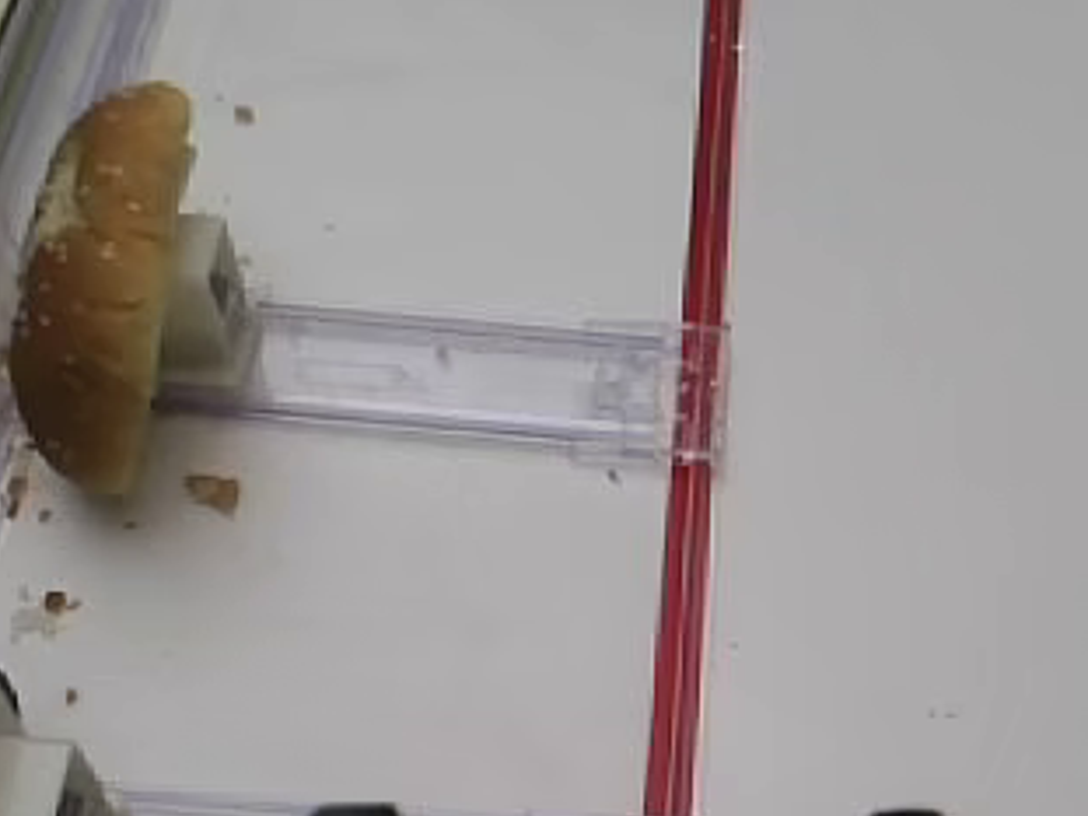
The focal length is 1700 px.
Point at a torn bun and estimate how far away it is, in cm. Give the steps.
Pixel: (103, 250)
Opposite edges: (65, 475), (130, 88)
Span in pixels = √((130 − 65)² + (475 − 88)²) = 392 px
Physical span ≈ 8.2 cm
Depth = focal length × physical span ÷ span in pixels = 1700 × 8.2 ÷ 392 = 35.6 cm
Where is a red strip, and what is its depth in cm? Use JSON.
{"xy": [676, 698], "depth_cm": 37.6}
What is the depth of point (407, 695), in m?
0.373
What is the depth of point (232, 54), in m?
0.476
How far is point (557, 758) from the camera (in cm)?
36.6
